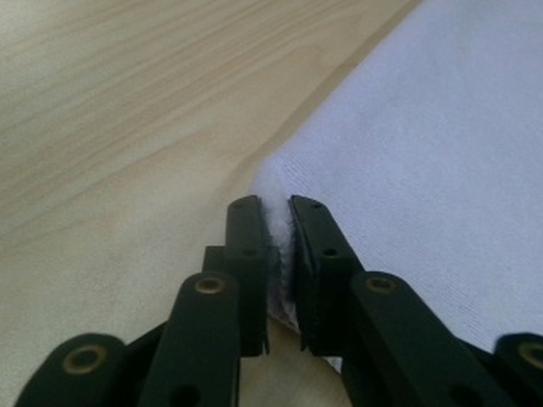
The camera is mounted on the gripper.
At what distance from the camera does the surface at (353, 353) appear (cm)? -> Maybe 7.3 centimetres.
Kindly provide the distance between the surface at (2, 368) and the surface at (68, 161). Measure in cm. -> approx 6.3 centimetres
I want to know how far the surface at (414, 60) is from the camera. Measure in cm. -> It's about 19.8 centimetres away.
Say how much deeper the surface at (450, 29) sits than the surface at (29, 250). Measure in cm. -> by 11.9 centimetres
